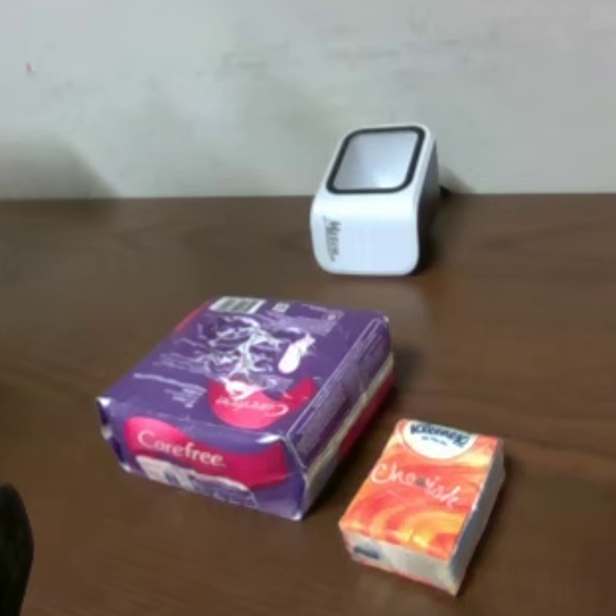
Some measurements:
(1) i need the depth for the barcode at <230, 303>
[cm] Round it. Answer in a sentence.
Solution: The camera sees the barcode at <230, 303> at a depth of 40 cm.
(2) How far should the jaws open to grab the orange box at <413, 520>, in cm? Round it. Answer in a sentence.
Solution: Width-wise, the orange box at <413, 520> comes in at 5 cm.
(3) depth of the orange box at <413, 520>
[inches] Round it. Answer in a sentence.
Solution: Along the camera's viewing axis, the orange box at <413, 520> is 11 in out.
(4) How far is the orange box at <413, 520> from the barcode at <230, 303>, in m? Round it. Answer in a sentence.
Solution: The segment joining the orange box at <413, 520> and the barcode at <230, 303> has a length of 0.19 m.
